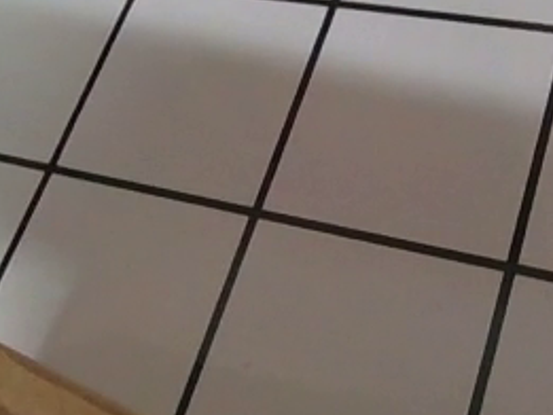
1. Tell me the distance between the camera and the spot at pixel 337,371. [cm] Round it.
approx. 29 centimetres
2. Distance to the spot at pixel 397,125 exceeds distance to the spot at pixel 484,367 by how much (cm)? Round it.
approx. 5 centimetres
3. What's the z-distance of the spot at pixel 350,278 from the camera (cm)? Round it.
approx. 30 centimetres
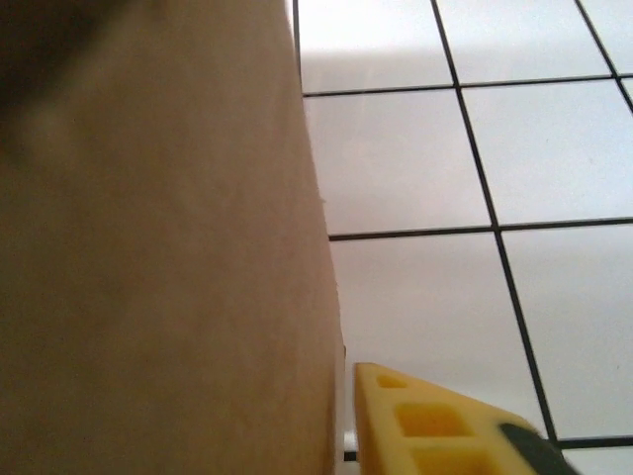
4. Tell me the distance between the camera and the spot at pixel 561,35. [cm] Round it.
approx. 26 centimetres
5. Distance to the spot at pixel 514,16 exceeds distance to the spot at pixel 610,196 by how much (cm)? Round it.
approx. 6 centimetres
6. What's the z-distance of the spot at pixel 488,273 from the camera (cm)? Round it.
approx. 19 centimetres
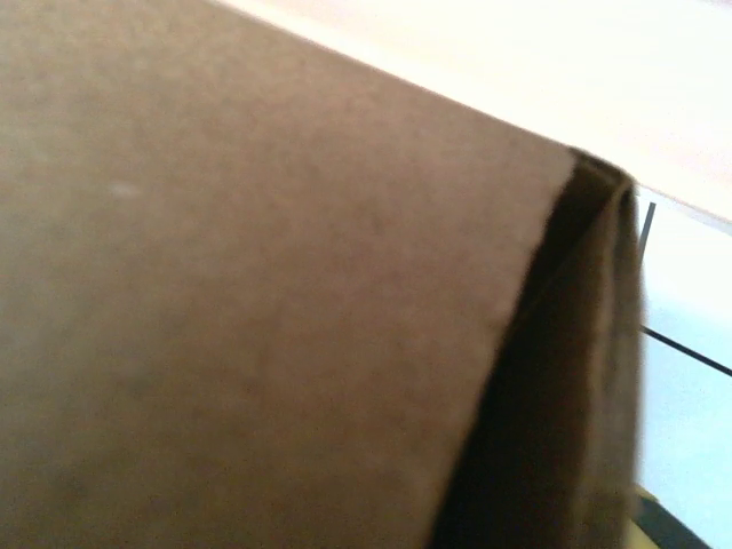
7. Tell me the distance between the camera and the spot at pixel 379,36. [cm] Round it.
approx. 33 centimetres
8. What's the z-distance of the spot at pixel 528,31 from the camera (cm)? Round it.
approx. 28 centimetres
